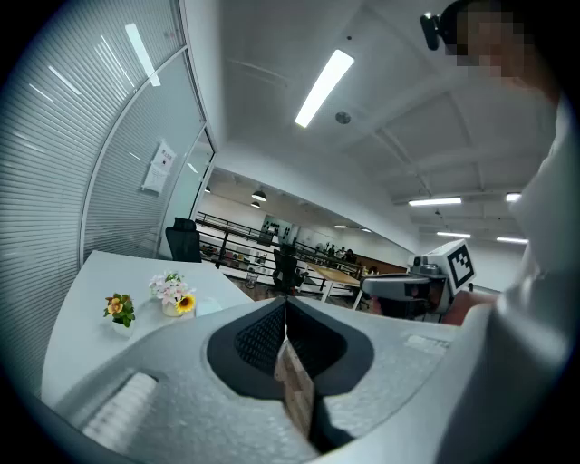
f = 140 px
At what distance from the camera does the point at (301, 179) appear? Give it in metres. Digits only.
3.02
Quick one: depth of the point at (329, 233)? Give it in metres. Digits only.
5.08
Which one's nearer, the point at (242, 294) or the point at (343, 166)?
point at (242, 294)
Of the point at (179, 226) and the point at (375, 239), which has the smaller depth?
point at (179, 226)
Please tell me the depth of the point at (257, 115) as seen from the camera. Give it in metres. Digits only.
2.43
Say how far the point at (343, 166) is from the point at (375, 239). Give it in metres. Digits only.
3.63
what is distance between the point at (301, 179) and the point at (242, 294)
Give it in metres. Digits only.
2.74
